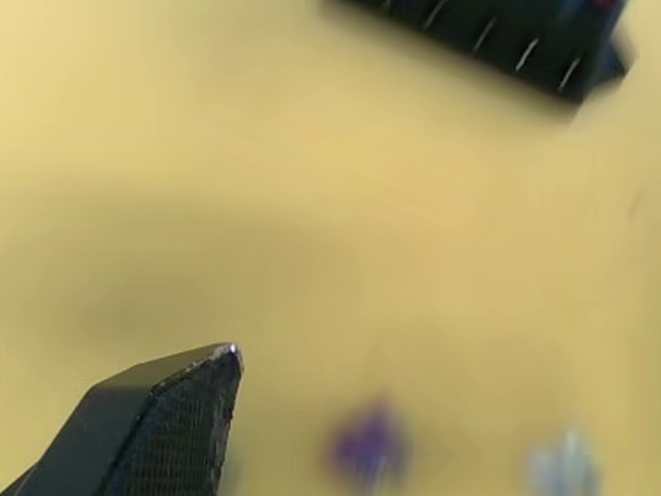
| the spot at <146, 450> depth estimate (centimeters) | 7.1 |
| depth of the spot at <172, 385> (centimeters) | 7.9 |
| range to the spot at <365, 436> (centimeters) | 16.6 |
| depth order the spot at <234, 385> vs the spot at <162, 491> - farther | spot at <234, 385> |
